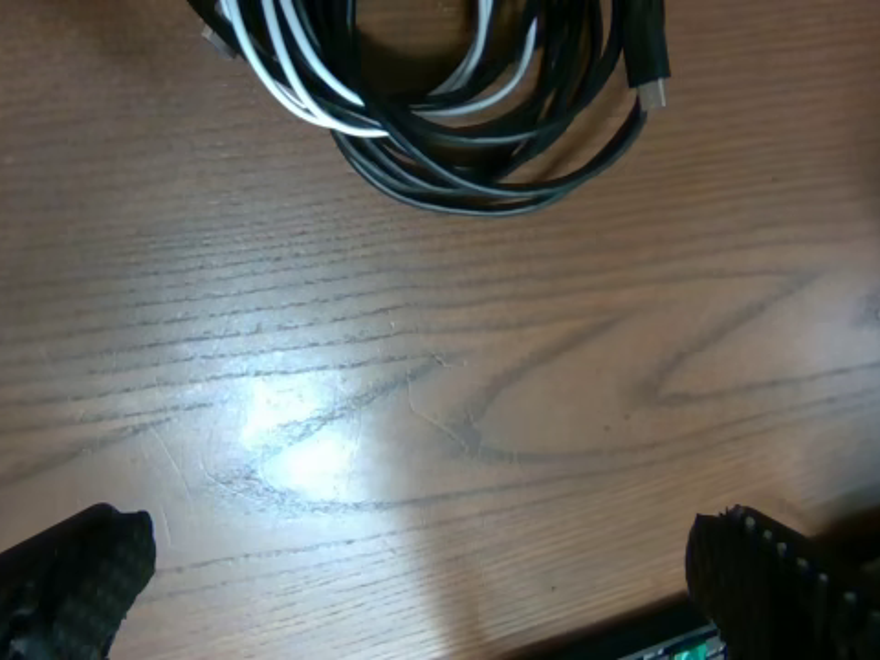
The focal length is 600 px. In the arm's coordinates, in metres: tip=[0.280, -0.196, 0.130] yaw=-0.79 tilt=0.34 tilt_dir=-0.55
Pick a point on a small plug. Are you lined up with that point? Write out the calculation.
Small plug: pixel (637, 43)
Spot straight below the gripper: (298, 288)
Error right in the picture ~ 0.095 m
Error up in the picture ~ 0.082 m
Picture right, in the arm's axes = (cos(yaw), sin(yaw)) = (cos(-0.79), sin(-0.79)) = (0.704, -0.710)
Picture up, in the arm's axes = (-sin(yaw), cos(yaw)) = (0.710, 0.704)
Move = error right * picture right + error up * picture up = 0.095 * (0.704, -0.710) + 0.082 * (0.710, 0.704) = (0.125, -0.010) m
Goal = tip + move = (0.280, -0.196) + (0.125, -0.010) = (0.405, -0.206) m
Length of the move = sqrt(0.125**2 + (-0.010)**2) = 0.125 m
Lined up (within 0.02 m)? 0.125 >= 0.02, so no
